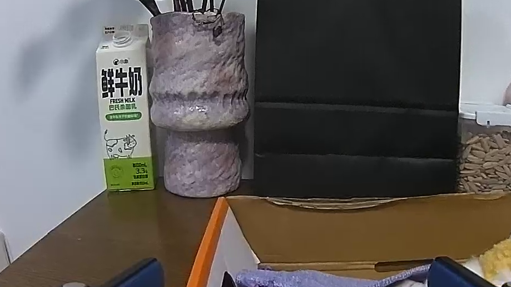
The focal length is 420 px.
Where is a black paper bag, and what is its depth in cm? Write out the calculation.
Location: (358, 70)
Edge pixels: (254, 71), (460, 74)
Span in pixels = sqrt((460 - 254)^2 + (74 - 71)^2) = 206 px
Real span: about 25.2 cm
Distance = focal length * real span / span in pixels = 420 * 25.2 / 206 = 51.4 cm
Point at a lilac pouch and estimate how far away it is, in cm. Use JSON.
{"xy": [328, 281], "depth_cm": 26.2}
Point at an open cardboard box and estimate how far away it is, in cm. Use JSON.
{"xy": [389, 226], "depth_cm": 35.4}
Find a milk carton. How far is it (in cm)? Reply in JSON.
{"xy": [126, 109], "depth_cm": 52.9}
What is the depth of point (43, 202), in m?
0.69
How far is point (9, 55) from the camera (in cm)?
61.8
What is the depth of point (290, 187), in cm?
52.0
